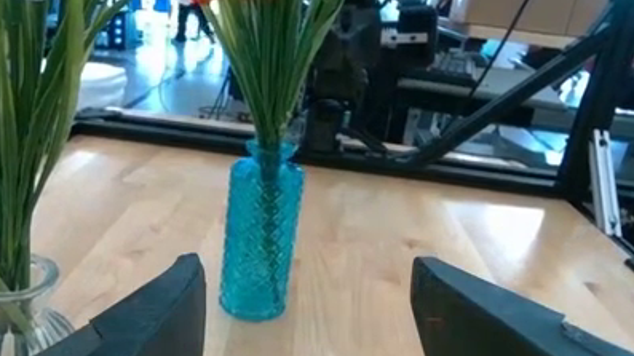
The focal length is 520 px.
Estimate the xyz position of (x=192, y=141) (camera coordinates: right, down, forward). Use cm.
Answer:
(-18.3, -5.3, 74.2)

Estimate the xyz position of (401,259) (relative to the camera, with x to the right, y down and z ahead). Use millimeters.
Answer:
(82, 81, 520)

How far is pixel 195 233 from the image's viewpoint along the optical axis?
498 mm

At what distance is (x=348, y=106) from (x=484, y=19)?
1731 mm

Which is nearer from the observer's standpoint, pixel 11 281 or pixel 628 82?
pixel 11 281

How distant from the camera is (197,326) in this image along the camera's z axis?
0.298ft

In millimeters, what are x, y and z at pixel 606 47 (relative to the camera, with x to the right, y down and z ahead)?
(365, -166, 703)

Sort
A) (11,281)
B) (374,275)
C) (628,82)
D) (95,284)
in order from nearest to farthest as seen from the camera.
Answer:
(11,281) < (95,284) < (374,275) < (628,82)

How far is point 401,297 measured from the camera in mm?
451

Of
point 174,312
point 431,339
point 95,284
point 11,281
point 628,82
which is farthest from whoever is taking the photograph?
point 628,82

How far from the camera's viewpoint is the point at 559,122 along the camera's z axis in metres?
0.810

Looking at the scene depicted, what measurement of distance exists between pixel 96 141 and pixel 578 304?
617mm

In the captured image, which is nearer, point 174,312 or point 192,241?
point 174,312

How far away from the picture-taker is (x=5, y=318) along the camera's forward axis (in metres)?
0.201

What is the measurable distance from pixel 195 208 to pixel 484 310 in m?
0.499

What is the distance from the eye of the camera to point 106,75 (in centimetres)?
232.0

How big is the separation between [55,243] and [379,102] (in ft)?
2.965

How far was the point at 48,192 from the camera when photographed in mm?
537

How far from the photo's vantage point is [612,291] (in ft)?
1.725

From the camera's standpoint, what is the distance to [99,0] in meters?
0.161

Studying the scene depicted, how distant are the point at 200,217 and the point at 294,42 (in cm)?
27.7

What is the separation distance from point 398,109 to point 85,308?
3.233 feet
